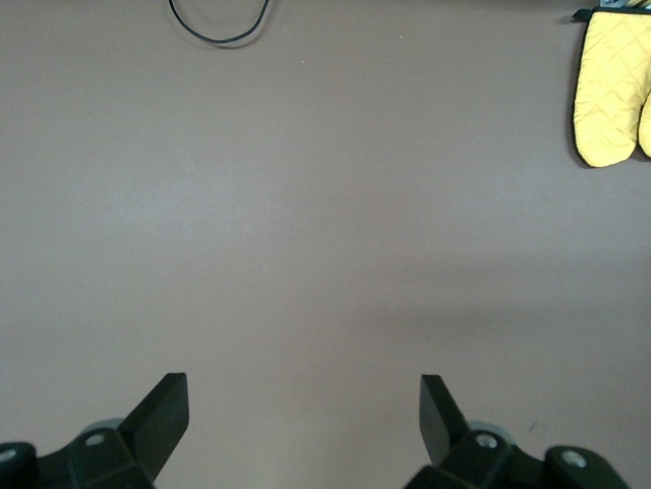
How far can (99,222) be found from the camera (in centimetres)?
60.9

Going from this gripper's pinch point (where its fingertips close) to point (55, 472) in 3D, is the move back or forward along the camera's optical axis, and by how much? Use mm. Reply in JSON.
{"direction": "back", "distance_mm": 63}

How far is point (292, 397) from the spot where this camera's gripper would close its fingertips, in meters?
0.494

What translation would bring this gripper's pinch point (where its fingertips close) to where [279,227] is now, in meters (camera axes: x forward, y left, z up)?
(0.446, 0.066, 0.095)

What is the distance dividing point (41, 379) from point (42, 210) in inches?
10.51

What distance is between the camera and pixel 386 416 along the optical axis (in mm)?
627

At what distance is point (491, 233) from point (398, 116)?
233 millimetres

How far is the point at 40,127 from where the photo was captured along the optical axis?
601mm

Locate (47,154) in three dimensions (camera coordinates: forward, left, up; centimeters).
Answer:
(60.3, 43.4, 14.6)

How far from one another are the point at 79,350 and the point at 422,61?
0.700 metres

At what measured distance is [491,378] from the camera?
62.6 cm

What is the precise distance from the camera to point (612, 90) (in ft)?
1.937

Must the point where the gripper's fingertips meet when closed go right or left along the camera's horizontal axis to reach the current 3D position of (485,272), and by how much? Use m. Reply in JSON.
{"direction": "right", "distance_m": 0.257}

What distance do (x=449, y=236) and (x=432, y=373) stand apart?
0.713 feet

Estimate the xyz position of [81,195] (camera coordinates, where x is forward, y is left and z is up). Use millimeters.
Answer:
(606, 383, 83)

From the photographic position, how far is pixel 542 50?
603 millimetres

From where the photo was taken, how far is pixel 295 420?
626 millimetres

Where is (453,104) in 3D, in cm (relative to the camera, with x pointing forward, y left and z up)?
(60.6, -19.2, 22.3)

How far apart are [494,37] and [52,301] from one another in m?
0.801

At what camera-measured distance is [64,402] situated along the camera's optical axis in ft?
2.039

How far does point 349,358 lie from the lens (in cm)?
62.1

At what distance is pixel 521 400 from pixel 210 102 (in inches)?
26.74
